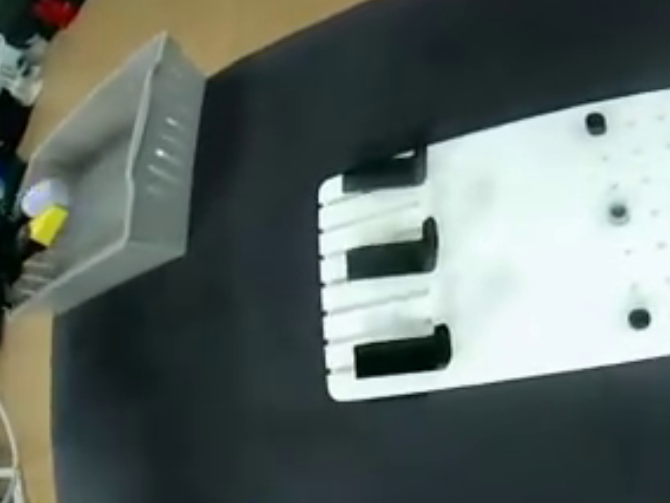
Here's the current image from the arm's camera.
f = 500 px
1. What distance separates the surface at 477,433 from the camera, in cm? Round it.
about 27 cm
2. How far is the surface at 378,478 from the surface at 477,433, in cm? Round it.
about 7 cm
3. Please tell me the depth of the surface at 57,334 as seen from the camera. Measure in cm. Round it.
about 61 cm
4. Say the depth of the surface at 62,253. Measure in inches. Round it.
about 25 in
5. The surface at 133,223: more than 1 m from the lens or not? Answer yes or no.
no
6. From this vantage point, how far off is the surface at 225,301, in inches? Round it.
about 16 in
